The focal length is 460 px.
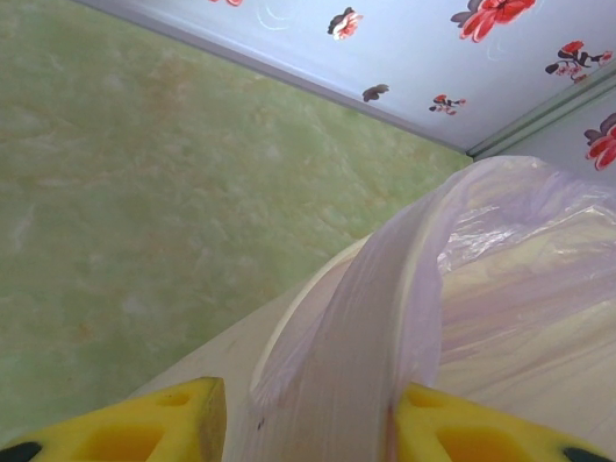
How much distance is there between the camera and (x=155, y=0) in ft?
1.573

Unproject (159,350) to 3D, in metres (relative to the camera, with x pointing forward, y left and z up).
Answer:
(0.355, 0.117, -0.094)

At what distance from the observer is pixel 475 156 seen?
889 mm

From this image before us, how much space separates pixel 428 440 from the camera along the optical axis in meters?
0.065

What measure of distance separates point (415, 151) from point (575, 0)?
28.2cm

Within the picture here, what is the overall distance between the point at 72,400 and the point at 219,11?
1.379ft

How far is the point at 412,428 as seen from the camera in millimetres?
69

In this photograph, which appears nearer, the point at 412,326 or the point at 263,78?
the point at 412,326

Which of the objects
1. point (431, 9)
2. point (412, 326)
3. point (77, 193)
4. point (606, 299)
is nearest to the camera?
point (412, 326)

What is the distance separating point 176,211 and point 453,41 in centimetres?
44.7

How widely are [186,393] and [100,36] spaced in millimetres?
464

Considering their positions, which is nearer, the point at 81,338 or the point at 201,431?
the point at 201,431

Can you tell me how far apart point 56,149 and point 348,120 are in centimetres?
40.0

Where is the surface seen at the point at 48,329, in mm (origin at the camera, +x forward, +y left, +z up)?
(313, 182, -69)

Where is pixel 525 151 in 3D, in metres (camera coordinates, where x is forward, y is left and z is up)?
(0.834, -0.394, 0.143)

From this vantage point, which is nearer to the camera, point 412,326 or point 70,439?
point 70,439

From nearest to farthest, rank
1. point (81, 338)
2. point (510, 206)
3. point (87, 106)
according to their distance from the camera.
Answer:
point (510, 206) < point (81, 338) < point (87, 106)

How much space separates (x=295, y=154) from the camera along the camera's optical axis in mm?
554

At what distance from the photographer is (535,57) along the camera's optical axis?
2.232 feet

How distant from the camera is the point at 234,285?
42.3 centimetres

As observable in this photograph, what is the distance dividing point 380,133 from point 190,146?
335 mm

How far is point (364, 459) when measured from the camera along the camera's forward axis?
3.09 inches

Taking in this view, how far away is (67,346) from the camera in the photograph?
1.036ft
